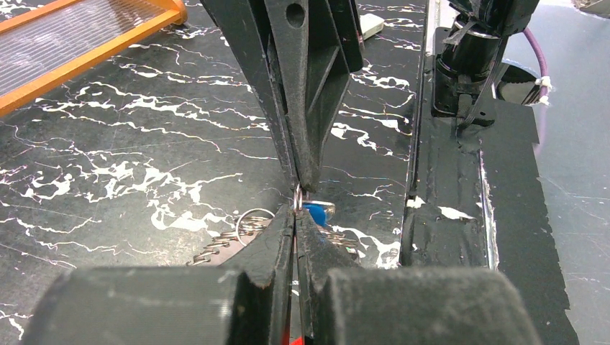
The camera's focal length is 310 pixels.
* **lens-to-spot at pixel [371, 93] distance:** 0.382 m
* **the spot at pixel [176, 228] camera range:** 0.269 m
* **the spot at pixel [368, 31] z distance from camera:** 0.451 m
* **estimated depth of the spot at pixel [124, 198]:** 0.287 m
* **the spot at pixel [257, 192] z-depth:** 0.292 m
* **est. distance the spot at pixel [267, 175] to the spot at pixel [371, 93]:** 0.175 m
